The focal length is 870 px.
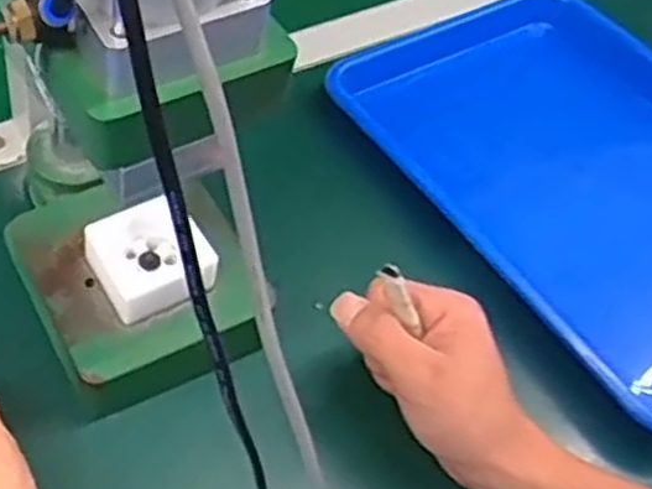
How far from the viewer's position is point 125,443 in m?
0.596

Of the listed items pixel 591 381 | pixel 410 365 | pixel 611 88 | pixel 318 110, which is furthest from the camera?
pixel 611 88

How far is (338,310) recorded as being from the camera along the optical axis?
1.653 feet

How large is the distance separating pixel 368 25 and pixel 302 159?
216 millimetres

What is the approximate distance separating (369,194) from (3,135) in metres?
0.267

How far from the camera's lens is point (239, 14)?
34.4 cm

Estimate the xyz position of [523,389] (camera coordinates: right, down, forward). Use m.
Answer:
(0.118, 0.089, 0.617)

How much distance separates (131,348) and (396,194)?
0.226 m

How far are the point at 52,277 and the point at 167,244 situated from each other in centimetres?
7.2

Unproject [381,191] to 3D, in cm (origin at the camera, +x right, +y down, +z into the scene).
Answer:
(3.4, -3.8, 62.4)

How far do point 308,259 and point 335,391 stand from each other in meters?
0.094

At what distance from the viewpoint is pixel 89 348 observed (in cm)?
48.6

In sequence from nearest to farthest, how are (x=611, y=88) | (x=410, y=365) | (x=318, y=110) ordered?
(x=410, y=365) → (x=318, y=110) → (x=611, y=88)

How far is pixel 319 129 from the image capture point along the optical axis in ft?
2.056

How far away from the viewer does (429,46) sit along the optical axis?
0.726 m

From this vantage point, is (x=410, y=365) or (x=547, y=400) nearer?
(x=410, y=365)

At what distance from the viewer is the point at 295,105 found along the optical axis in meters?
0.632

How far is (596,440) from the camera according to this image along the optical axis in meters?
0.594

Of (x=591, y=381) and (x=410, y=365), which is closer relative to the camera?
(x=410, y=365)

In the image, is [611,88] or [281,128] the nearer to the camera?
[281,128]

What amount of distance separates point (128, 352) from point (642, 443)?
0.983 feet

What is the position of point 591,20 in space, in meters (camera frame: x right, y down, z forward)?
(0.209, -0.186, 0.768)

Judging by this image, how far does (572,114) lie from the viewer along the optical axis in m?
0.728
